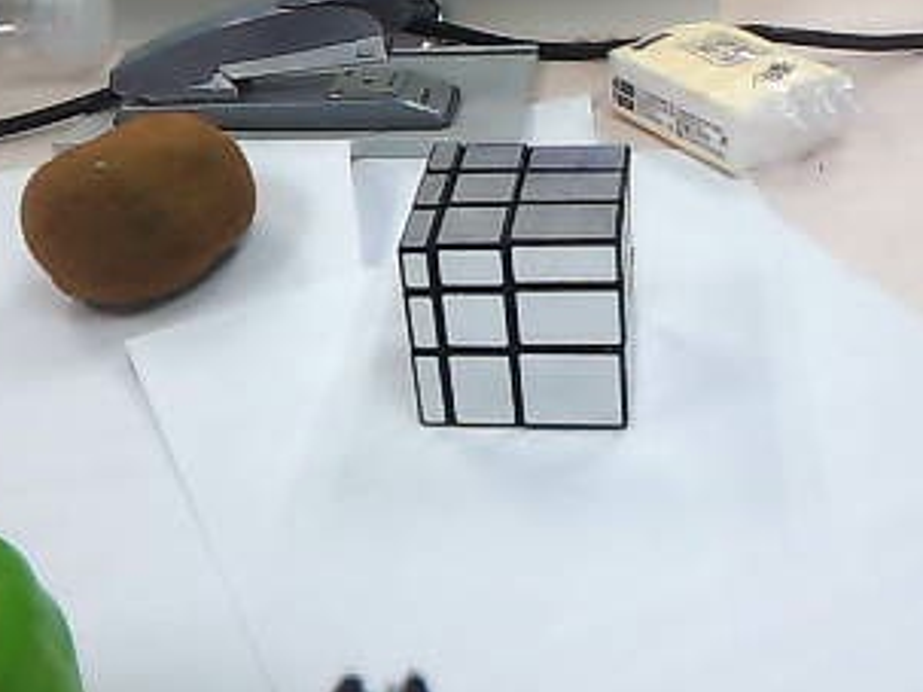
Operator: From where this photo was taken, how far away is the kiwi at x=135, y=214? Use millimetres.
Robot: 428 mm
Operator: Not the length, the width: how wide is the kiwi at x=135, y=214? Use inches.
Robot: 2.8 in
